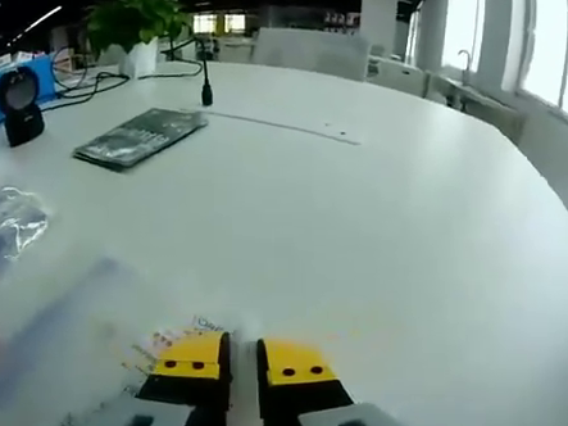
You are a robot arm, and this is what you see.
(1) I want to know how far pixel <272, 57> is from the camera. Use a full sentence.
Solution: Pixel <272, 57> is at a depth of 37.5 inches.
(2) Any idea how far pixel <41, 185> is from pixel <273, 297>? Tell me briefly.
Solution: Straight-line distance, pixel <41, 185> to pixel <273, 297>: 10.7 inches.
(3) Give me the range from the camera to pixel <233, 90>. Use a full sentence.
Solution: From the lens, pixel <233, 90> is about 20.6 inches away.
